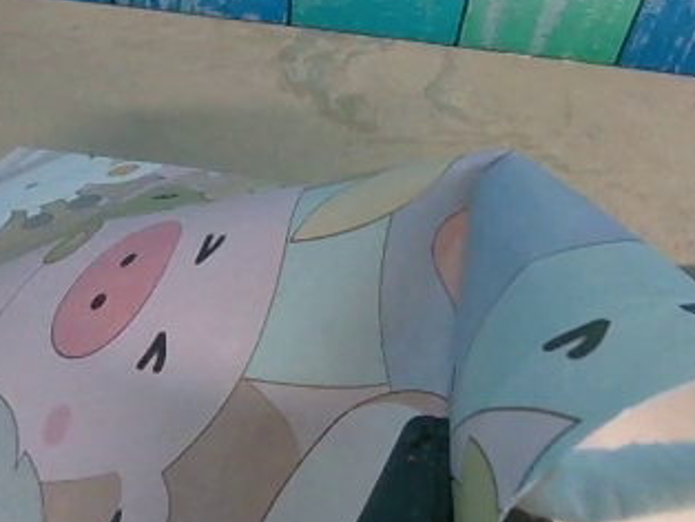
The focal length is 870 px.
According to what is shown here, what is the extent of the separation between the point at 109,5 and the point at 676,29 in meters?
0.31

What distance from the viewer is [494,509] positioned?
7.2 cm

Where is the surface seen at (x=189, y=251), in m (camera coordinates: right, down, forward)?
(-0.031, -0.002, 0.175)

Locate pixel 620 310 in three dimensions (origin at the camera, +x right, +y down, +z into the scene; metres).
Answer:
(0.031, 0.006, 0.097)

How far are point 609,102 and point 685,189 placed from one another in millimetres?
63

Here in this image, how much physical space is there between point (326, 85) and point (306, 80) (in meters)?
0.01

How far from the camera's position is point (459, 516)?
0.243 ft

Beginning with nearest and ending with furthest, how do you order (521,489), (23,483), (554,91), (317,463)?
(521,489) → (317,463) → (23,483) → (554,91)

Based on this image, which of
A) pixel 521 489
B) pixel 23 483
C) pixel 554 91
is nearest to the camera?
pixel 521 489

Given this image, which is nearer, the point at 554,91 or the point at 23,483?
the point at 23,483

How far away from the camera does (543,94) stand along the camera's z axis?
445 millimetres

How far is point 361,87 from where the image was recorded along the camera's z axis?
1.435 feet

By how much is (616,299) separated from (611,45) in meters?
0.41

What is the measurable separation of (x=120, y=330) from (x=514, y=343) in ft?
0.30

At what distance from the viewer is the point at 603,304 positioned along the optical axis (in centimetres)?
9.9

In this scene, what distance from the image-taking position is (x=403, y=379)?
0.424ft

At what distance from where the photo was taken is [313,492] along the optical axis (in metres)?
0.13

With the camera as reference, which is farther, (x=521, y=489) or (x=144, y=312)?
(x=144, y=312)

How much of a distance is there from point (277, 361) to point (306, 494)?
25mm

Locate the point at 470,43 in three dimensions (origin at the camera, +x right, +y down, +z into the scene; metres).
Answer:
(0.070, -0.124, 0.478)

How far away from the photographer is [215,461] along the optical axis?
0.14 metres

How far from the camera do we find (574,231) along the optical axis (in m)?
0.12

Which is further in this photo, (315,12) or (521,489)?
(315,12)
